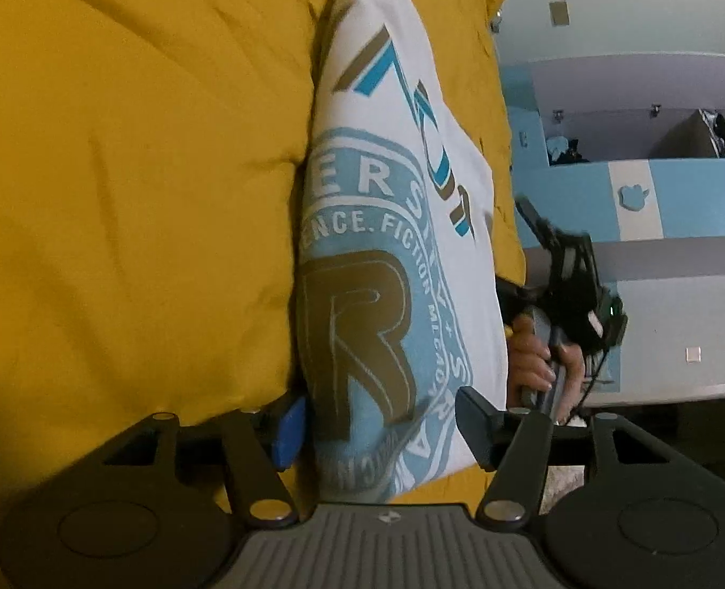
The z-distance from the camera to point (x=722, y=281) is 1.57 m.
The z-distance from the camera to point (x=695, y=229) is 1.28 m.
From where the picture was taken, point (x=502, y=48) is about 1.94 m away.
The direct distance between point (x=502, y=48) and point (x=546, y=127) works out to 0.57 m.
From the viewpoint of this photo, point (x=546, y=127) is 1.91 m away.
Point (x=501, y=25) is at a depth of 1.78 m.
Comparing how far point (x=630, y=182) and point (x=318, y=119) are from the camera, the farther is point (x=630, y=182).
